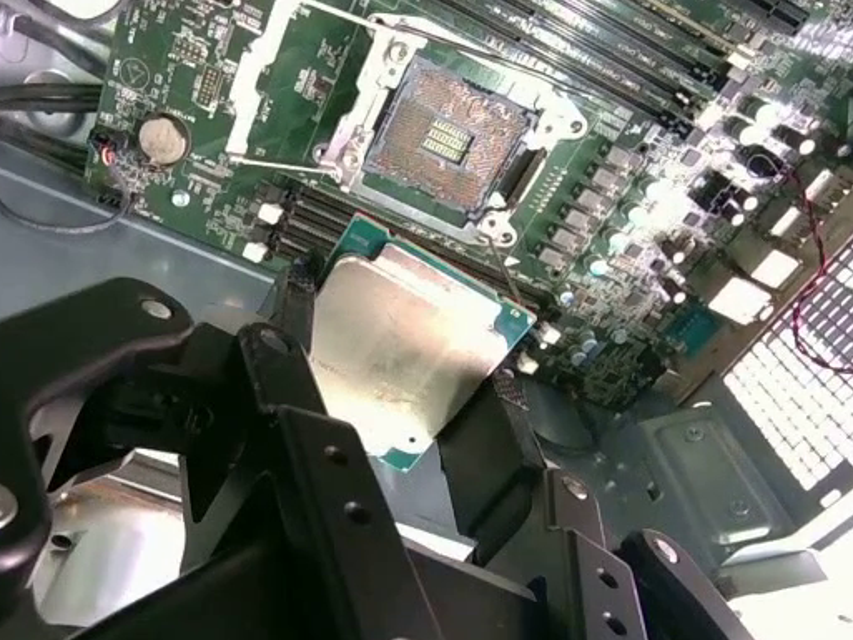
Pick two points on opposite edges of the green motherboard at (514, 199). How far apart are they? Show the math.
Real size ~ 31.0 cm
Opposite edges: (137, 199), (838, 199)
Size in the image = 838 - 137 = 701 px
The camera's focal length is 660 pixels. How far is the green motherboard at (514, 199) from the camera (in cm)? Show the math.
Depth = focal length * real size / size in the image = 660 * 31.0 / 701 = 29.2 cm
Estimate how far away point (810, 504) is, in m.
0.24
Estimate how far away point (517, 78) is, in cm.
26.8
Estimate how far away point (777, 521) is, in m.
0.25
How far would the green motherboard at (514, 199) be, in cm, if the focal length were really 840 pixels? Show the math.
Depth = focal length * real size / size in the image = 840 * 31.0 / 701 = 37.1 cm
